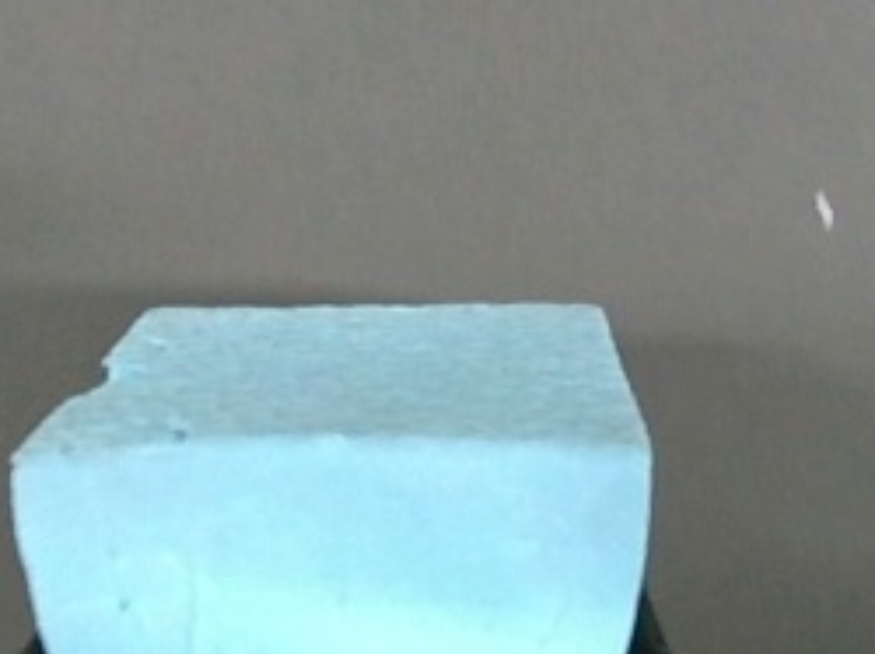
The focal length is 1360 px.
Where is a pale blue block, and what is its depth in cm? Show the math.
Pixel: (337, 540)
Edges: (43, 641), (624, 641)
Size in the image = 624 - 43 = 581 px
Real size ≈ 5.2 cm
Distance from the camera = focal length · real size / size in the image = 1360 · 5.2 / 581 = 12.2 cm
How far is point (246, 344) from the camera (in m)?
0.150
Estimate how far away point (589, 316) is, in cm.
16.2
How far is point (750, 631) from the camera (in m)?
0.253
